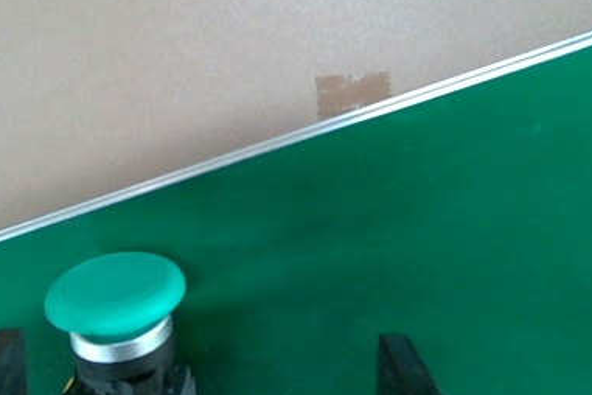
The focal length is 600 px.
- Does the green tray at column 530, row 213 need to be pushed right or left to be horizontally centred in the photo?
- Left.
- Based on the photo, is the green-capped button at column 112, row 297 narrow enough to grip with fingers that open to 8 cm? True or false?
- True.
- Down or up in the picture: which way must the green tray at column 530, row 213 go to end up at the green-capped button?
- Down.
